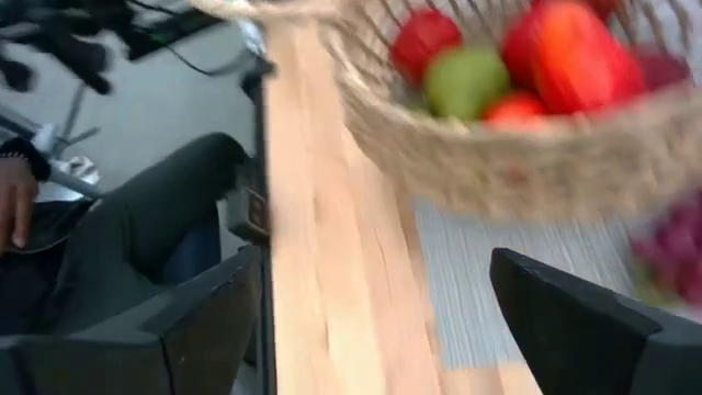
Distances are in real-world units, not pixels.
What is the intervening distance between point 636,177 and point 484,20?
29.1 cm

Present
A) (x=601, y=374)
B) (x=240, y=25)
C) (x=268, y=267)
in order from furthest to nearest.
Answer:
(x=240, y=25) → (x=268, y=267) → (x=601, y=374)

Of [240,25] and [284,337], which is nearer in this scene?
[284,337]

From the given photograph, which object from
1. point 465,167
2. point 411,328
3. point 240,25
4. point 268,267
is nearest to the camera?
point 465,167

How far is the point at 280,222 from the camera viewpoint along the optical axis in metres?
0.414

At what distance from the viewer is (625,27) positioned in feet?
1.188

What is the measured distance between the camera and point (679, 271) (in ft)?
0.810

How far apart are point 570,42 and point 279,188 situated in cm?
32.3

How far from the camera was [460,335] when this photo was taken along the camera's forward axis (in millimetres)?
305

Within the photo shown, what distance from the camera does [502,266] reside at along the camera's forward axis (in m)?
0.101

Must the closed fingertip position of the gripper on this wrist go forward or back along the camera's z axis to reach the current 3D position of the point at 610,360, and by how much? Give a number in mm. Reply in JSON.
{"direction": "back", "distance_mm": 44}

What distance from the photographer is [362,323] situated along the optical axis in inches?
13.16

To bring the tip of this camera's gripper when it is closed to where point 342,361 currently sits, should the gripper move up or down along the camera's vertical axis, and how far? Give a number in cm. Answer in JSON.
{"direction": "down", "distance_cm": 13.0}

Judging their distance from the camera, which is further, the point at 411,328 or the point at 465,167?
the point at 411,328

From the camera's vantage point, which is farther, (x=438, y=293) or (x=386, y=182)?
(x=386, y=182)

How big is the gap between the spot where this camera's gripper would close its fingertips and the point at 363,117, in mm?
138

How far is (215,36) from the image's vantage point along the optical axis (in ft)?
2.105

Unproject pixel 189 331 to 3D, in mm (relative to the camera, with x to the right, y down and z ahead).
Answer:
(-29, 24, 65)

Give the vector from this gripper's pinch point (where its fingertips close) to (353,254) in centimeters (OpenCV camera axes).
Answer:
(-0.6, 3.8, 25.9)

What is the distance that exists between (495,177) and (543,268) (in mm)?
129

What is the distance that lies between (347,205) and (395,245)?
0.073 m

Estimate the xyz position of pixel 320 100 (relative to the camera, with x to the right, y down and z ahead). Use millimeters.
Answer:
(-38, -135, 483)

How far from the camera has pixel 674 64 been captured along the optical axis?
0.816 feet

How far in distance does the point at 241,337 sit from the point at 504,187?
180 millimetres

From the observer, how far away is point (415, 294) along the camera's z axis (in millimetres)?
332

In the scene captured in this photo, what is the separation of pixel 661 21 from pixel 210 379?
0.481 metres

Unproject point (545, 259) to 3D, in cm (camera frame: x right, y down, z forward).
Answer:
(17.4, 5.3, 31.1)
